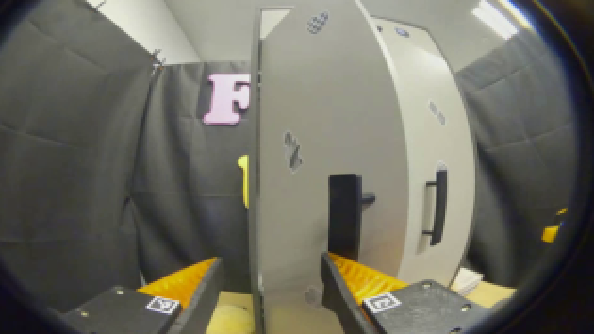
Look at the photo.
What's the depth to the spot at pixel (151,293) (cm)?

6.9 centimetres.

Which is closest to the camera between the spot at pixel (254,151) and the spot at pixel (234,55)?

The spot at pixel (254,151).

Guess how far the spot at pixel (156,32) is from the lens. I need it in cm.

125.4 centimetres.

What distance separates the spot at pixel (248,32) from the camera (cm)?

210.1 centimetres.

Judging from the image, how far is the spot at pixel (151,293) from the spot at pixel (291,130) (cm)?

25.9 centimetres.

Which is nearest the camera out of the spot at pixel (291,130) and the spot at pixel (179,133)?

The spot at pixel (291,130).

